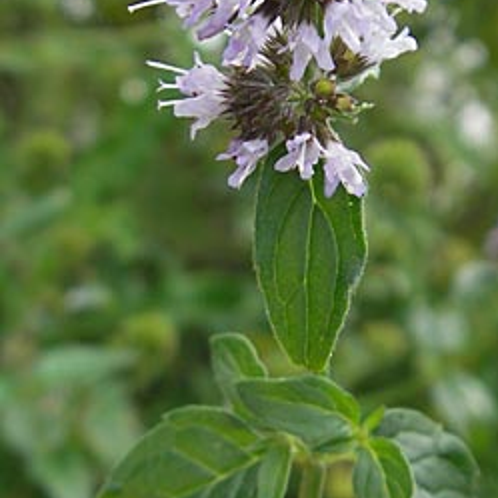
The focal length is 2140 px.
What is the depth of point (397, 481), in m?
0.289
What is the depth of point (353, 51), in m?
0.278
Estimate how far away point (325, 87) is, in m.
0.281
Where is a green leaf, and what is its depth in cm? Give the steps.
Location: (307, 261)
Endpoints: (275, 155), (317, 371)
Span in the image = √((317 − 275)² + (371 − 155)²) = 220 px
Real span ≈ 2.9 cm
Depth = focal length × real span / span in the image = 2140 × 2.9 / 220 = 28.2 cm
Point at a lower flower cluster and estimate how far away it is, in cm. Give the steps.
Location: (269, 121)
Endpoints: (153, 65), (367, 167)
Span in the image = √((367 − 153)² + (167 − 65)²) = 237 px
Real span ≈ 3.1 cm
Depth = focal length × real span / span in the image = 2140 × 3.1 / 237 = 28.0 cm
